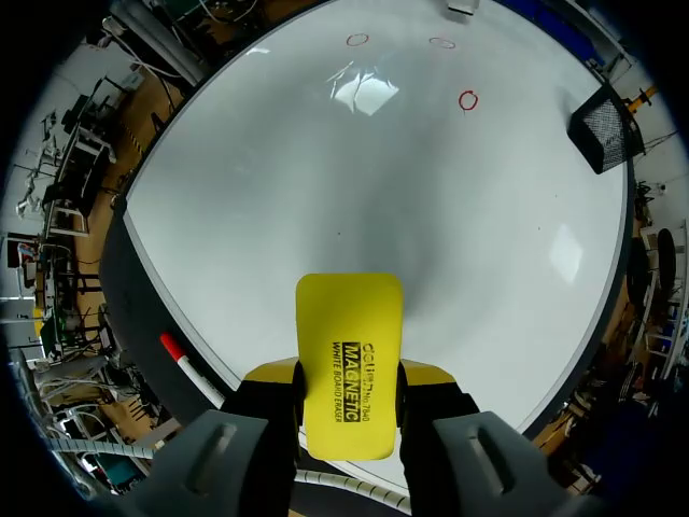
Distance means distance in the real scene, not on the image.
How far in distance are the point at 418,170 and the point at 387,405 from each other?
0.162m

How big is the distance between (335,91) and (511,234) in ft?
0.679

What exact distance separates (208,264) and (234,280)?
0.034 m

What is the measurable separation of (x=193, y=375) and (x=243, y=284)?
0.127 m

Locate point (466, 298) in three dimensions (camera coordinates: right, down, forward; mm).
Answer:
(89, 27, 156)

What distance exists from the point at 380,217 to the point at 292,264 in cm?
7.6

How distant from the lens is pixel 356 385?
96mm

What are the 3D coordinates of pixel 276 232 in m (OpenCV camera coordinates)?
(-0.059, -0.025, 0.173)

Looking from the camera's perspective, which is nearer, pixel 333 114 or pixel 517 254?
pixel 517 254

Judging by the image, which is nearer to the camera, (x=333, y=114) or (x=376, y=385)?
(x=376, y=385)

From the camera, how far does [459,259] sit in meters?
0.157

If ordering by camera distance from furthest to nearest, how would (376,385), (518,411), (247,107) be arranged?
(247,107) → (518,411) → (376,385)

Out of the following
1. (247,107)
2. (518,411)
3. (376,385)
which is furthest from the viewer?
(247,107)

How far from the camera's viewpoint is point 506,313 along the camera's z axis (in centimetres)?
15.1

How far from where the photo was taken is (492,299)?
15.3 cm

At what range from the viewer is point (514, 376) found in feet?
0.481

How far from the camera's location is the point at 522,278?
15.0 cm

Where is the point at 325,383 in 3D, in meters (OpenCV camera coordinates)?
(-0.011, 0.057, 0.096)

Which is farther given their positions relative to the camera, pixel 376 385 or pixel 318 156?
pixel 318 156

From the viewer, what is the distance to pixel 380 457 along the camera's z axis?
92 millimetres

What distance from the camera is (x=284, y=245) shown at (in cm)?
17.2

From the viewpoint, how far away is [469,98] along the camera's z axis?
0.159m

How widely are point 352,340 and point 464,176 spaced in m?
0.153
